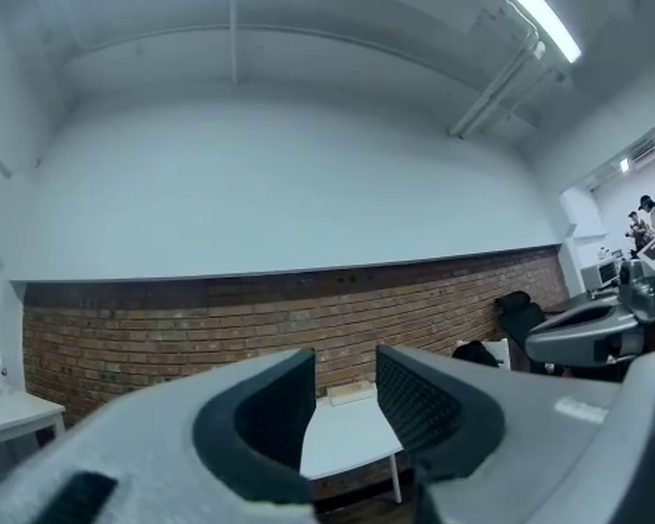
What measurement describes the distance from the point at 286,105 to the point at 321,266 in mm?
1302

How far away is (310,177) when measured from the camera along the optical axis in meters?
1.229

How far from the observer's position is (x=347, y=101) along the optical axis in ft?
5.089

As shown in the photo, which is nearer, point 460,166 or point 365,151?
point 365,151

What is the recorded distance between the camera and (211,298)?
1.050 meters

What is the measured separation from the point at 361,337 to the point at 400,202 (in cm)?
90.8

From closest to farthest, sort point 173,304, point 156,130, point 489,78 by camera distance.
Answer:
point 173,304, point 156,130, point 489,78

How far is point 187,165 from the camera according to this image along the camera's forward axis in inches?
42.22

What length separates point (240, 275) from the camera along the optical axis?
100.1 cm

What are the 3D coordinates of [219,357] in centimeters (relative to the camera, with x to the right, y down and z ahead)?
(-55.3, 49.1, 97.5)

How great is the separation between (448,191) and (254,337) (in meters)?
1.732

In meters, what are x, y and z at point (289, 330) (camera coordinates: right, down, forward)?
(-0.205, 0.369, 1.093)

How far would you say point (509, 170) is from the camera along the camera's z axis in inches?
77.37

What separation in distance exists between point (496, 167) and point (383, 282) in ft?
6.881

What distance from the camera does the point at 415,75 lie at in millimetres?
1438

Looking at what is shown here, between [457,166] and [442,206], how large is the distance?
2.054 ft

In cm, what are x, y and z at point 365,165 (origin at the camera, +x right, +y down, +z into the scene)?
(26.4, -67.8, 136.3)

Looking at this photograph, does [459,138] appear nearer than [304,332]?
No

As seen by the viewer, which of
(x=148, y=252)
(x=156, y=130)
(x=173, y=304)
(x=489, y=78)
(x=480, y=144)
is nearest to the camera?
(x=148, y=252)

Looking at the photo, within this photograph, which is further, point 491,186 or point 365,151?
point 491,186

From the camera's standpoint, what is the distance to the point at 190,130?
113.8 cm

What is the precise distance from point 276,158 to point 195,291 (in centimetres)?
91.9

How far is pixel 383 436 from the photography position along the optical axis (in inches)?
27.35
